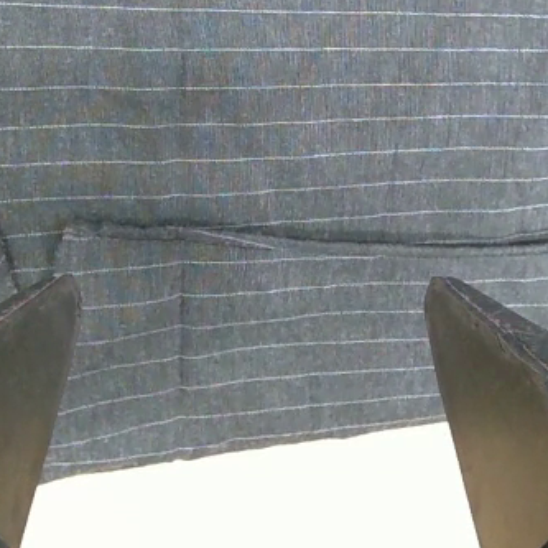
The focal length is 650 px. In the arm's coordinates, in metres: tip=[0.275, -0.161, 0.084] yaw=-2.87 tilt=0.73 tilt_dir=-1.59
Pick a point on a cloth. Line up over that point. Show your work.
Cloth: pixel (259, 74)
Going straight down, the gripper lands at: (206, 228)
Error right in the image ≈ 0.018 m
Error up in the image ≈ 0.051 m
Image right, in the arm's axes = (cos(yaw), sin(yaw)) = (cos(-2.87), sin(-2.87)) = (-0.963, -0.268)
Image up, in the arm's axes = (-sin(yaw), cos(yaw)) = (0.268, -0.963)
Move = error right × image right + error up × image up = 0.018 × (-0.963, -0.268) + 0.051 × (0.268, -0.963) = (-0.004, -0.054) m
New position = tip + move = (0.275, -0.161) + (-0.004, -0.054) = (0.271, -0.215) m
Distance to move = √((-0.004)² + (-0.054)²) = 0.054 m
Lined up to begin with (within 0.02 m)? 0.054 ≥ 0.02, so no
